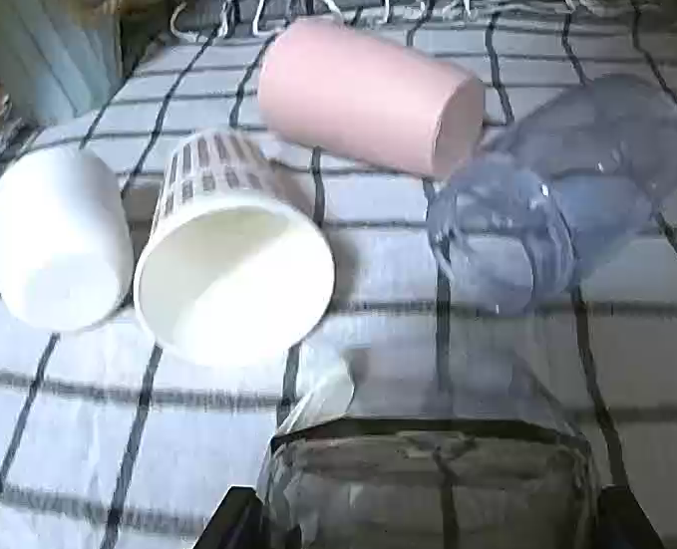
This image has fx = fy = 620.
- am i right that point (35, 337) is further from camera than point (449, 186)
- Yes.
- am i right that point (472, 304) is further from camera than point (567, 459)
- Yes.
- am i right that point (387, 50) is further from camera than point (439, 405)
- Yes.
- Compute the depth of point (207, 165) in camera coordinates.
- Approx. 9.4 in.
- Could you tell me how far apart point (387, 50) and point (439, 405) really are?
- Approx. 9.6 in.
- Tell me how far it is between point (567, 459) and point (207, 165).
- Approx. 7.3 in.
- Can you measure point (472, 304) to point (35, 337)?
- Approx. 8.1 in.
